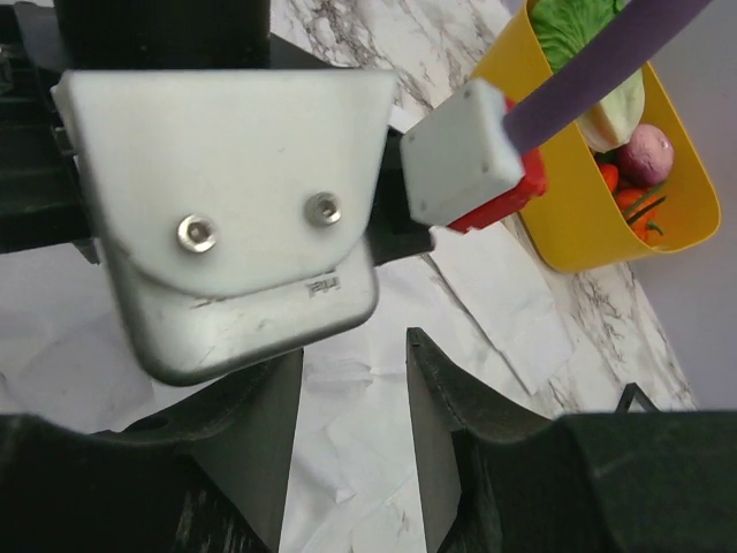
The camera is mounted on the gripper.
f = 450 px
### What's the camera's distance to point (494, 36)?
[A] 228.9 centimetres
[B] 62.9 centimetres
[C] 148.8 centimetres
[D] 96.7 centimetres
[B] 62.9 centimetres

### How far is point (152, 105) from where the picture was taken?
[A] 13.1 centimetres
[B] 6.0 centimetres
[B] 6.0 centimetres

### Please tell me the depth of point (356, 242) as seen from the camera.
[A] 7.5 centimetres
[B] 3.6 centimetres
[A] 7.5 centimetres

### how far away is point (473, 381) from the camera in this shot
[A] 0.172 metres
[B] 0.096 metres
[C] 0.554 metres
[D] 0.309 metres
[B] 0.096 metres

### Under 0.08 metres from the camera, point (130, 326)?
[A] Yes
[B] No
[A] Yes

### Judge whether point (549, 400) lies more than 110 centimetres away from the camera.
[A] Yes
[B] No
[B] No

